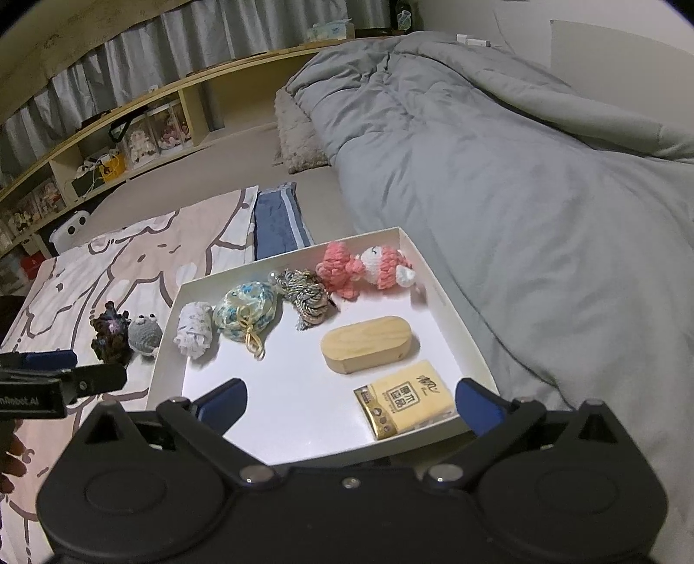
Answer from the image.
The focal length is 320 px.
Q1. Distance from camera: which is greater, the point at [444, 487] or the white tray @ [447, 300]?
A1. It would be the white tray @ [447, 300].

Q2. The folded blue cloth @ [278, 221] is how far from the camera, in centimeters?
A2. Maybe 56.6 cm.

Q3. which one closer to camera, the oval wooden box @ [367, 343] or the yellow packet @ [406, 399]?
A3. The yellow packet is in front.

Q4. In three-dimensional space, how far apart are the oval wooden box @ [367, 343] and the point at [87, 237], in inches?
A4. Roughly 37.3 in.

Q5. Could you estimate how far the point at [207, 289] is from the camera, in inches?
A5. Approximately 16.2 in.

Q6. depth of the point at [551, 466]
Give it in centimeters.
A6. It's roughly 5.0 cm from the lens.

